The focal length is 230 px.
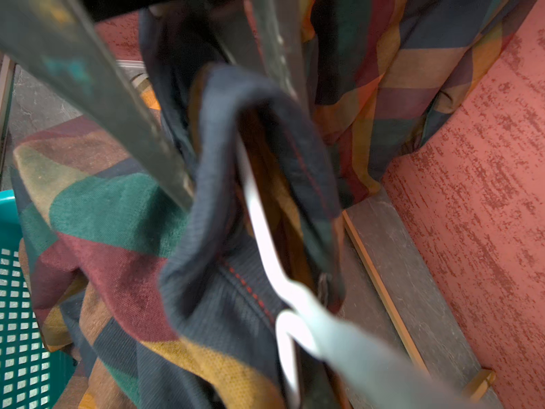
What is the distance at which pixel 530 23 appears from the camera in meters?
0.30

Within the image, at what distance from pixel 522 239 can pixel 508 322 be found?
14.4cm

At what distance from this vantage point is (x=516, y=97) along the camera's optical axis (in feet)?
1.07

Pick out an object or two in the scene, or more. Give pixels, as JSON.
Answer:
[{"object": "hanger", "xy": [264, 240]}]

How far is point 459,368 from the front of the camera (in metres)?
0.42

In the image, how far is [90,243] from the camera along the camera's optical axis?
0.371ft

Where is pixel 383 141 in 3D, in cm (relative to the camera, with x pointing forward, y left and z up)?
(39.9, -20.1, 10.6)

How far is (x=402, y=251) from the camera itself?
501 millimetres

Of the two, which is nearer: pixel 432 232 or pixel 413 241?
pixel 432 232

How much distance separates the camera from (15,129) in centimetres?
40.7

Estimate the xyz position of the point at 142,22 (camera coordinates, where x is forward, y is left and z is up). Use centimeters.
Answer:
(9.3, 5.1, 6.8)

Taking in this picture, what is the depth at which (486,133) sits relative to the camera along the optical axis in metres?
0.37

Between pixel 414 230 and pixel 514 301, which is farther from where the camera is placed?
pixel 414 230

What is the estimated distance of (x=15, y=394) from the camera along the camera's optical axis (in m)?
0.24

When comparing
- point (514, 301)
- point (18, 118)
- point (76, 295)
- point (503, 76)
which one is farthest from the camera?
point (18, 118)

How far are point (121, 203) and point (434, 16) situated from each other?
395 millimetres

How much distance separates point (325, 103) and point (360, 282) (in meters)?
0.32

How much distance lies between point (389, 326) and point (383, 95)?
0.39 meters
